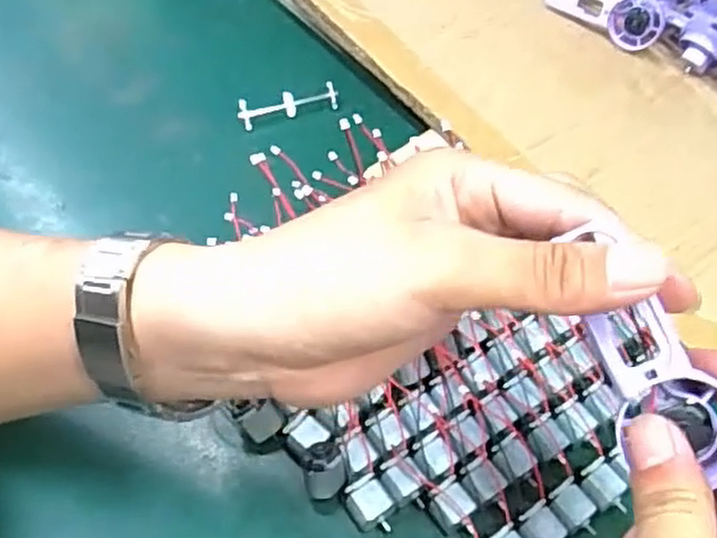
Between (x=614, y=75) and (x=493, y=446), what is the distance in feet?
1.073

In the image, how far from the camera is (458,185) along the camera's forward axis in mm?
242

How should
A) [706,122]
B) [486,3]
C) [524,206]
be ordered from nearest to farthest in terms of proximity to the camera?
[524,206] → [706,122] → [486,3]

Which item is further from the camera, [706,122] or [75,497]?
[706,122]

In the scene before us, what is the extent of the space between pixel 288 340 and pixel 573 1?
463 mm

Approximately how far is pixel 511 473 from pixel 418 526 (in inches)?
2.04

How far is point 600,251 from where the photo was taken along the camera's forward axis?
0.220 meters

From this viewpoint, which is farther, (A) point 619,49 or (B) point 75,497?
(A) point 619,49

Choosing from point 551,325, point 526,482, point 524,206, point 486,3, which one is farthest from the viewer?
point 486,3

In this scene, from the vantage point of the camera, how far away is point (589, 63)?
562 mm

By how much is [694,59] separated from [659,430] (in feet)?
1.360

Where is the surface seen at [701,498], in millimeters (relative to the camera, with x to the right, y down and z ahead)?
(101, 67, 213)

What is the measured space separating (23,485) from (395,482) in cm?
18.0

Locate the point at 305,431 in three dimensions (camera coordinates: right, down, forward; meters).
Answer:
(-0.026, 0.081, 0.372)

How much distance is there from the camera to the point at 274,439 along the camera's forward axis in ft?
1.248

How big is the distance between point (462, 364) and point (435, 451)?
4.8 centimetres

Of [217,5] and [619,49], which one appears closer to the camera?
[619,49]

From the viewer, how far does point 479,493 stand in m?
0.353

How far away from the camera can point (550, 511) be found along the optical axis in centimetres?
34.7

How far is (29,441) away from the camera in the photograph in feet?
1.266

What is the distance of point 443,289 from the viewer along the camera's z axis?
208mm

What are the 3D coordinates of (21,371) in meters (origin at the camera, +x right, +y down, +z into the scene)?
(-0.129, 0.039, 0.292)

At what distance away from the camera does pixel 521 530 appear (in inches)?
13.46
